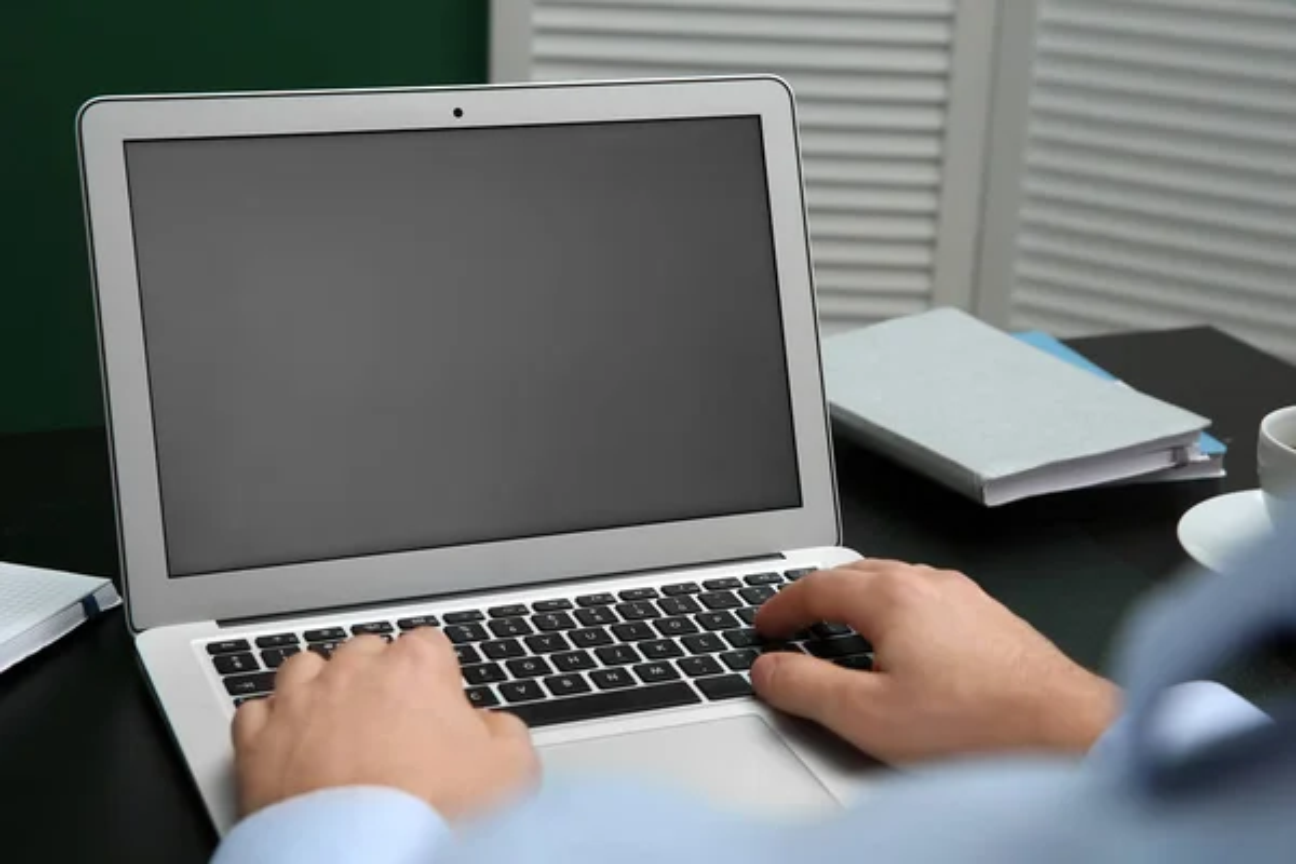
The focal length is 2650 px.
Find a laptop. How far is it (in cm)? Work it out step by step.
Pixel: (474, 409)
Opposite edges: (85, 201), (869, 649)
Size in pixels = √((869 - 85)² + (649 - 201)²) = 903 px
Physical size ≈ 37.4 cm
Distance from the camera = focal length · physical size / size in pixels = 2650 · 37.4 / 903 = 109.8 cm
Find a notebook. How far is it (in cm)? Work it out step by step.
Pixel: (996, 409)
Opposite edges: (824, 370), (1195, 456)
Size in pixels = √((1195 - 824)² + (456 - 370)²) = 381 px
Physical size ≈ 18.6 cm
Distance from the camera = focal length · physical size / size in pixels = 2650 · 18.6 / 381 = 129.4 cm
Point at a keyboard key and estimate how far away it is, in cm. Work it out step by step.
Pixel: (605, 705)
Opposite edges: (504, 709), (696, 694)
Size in pixels = √((696 - 504)² + (709 - 694)²) = 193 px
Physical size ≈ 7.3 cm
Distance from the camera = focal length · physical size / size in pixels = 2650 · 7.3 / 193 = 100.2 cm
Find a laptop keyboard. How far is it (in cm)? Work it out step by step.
Pixel: (582, 646)
Opposite edges: (212, 659), (860, 640)
Size in pixels = √((860 - 212)² + (659 - 640)²) = 648 px
Physical size ≈ 25.5 cm
Distance from the camera = focal length · physical size / size in pixels = 2650 · 25.5 / 648 = 104.3 cm
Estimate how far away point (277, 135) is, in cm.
108.9
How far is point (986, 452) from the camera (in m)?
1.240
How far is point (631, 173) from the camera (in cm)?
113.9
